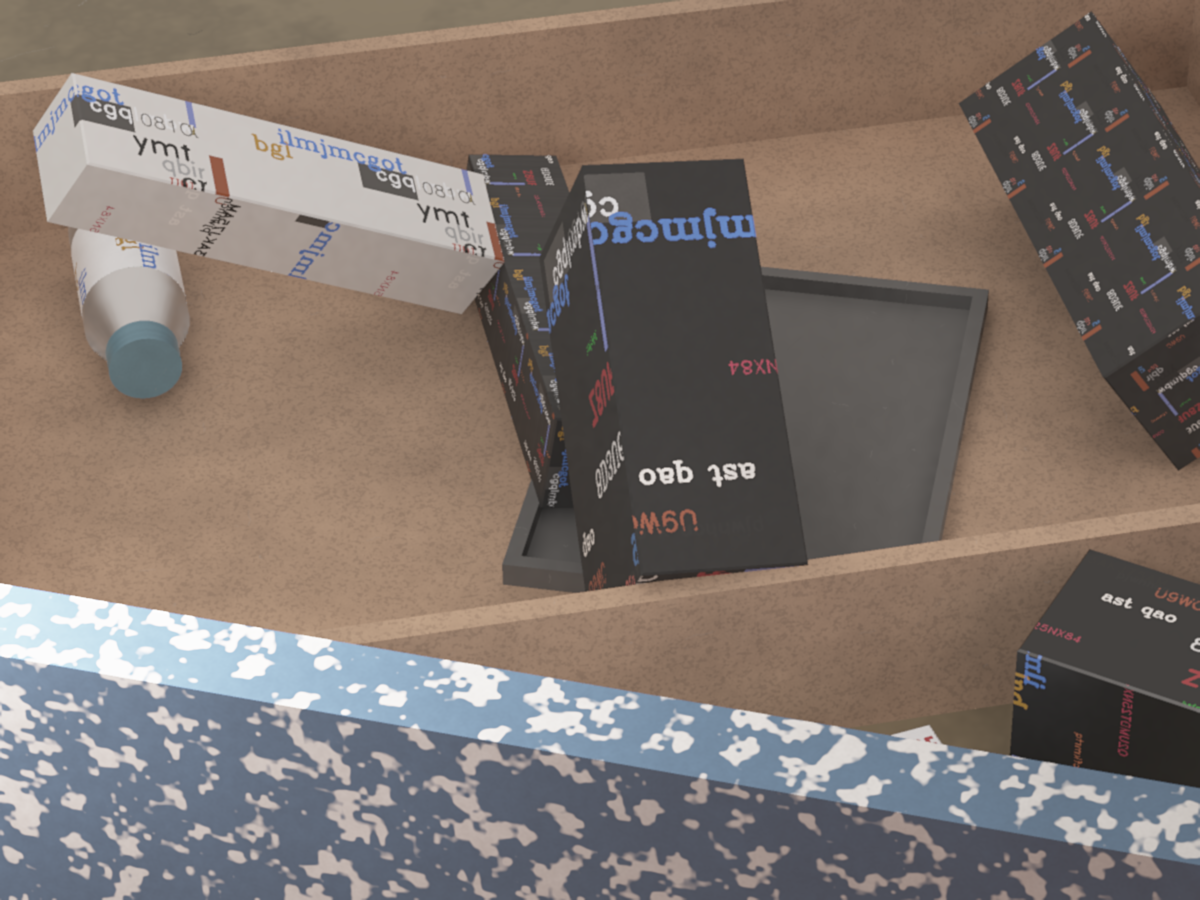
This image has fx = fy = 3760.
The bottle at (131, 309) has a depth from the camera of 154 cm.
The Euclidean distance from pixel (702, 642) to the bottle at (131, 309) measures 32 cm.
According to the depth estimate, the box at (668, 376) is 137 cm from the camera.
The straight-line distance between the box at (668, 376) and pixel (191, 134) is 24 cm.
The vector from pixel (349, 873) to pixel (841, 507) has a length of 77 cm.
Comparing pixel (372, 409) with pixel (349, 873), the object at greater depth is pixel (372, 409).
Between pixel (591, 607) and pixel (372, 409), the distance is 24 cm.
